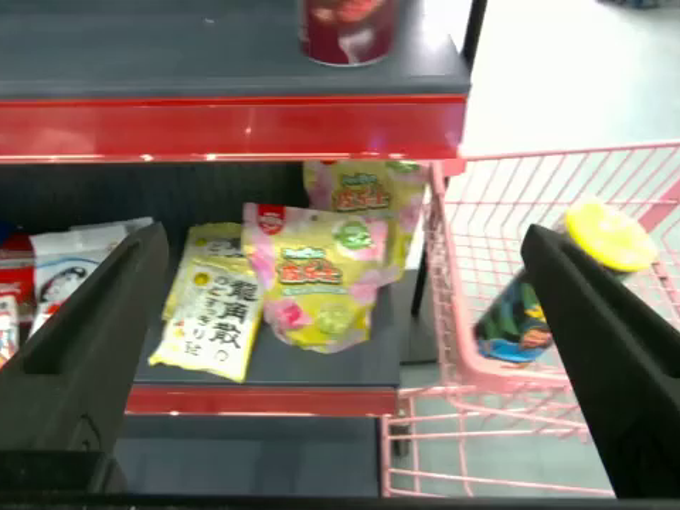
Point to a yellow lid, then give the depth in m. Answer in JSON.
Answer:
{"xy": [611, 237], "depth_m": 0.377}

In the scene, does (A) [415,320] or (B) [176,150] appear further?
(A) [415,320]

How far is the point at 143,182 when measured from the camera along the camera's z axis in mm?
715

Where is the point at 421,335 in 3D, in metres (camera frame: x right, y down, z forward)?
(0.203, 0.204, 1.202)

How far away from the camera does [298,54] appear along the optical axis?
0.32 metres

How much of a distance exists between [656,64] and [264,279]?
2578 mm

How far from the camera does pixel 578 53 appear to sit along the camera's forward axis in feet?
7.94

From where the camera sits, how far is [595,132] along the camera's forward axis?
6.459 feet

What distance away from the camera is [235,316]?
0.64m

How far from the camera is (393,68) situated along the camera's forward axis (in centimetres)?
30.9

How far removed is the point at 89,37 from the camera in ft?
1.14

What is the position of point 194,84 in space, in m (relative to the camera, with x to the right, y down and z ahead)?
(-0.094, -0.109, 0.293)

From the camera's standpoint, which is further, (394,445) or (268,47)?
(394,445)

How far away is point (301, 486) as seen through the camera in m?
0.89

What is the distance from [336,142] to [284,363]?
39.6 cm

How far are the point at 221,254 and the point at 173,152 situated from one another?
429 millimetres

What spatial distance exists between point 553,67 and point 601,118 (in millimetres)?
440

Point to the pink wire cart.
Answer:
(478, 376)

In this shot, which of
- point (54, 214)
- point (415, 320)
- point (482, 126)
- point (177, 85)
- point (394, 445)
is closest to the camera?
point (177, 85)
